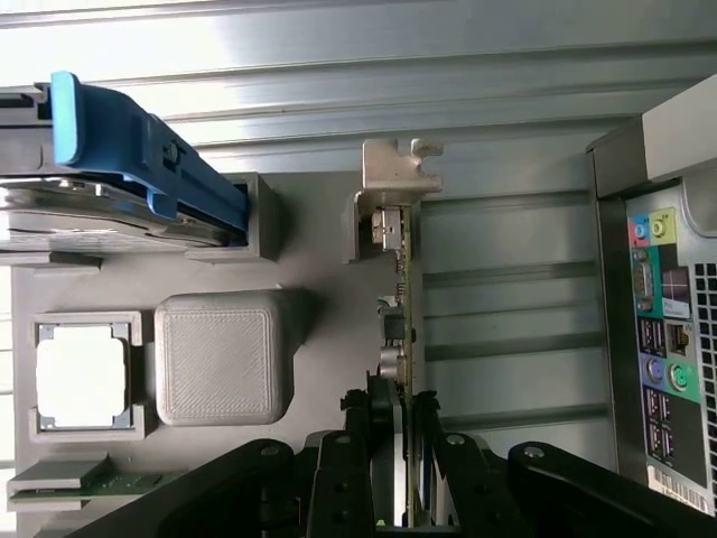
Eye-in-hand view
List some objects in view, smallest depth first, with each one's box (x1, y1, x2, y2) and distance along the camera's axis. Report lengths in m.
gray plastic block: [155, 289, 310, 426]; 0.094 m
desktop computer tower: [587, 77, 717, 514]; 0.185 m
gray plastic block: [0, 251, 102, 276]; 0.200 m
gray plastic block: [185, 174, 283, 263]; 0.208 m
gray plastic block: [8, 453, 110, 494]; 0.212 m
gray fixture board: [12, 173, 395, 471]; 0.236 m
gray fixture board: [0, 0, 717, 466]; 0.242 m

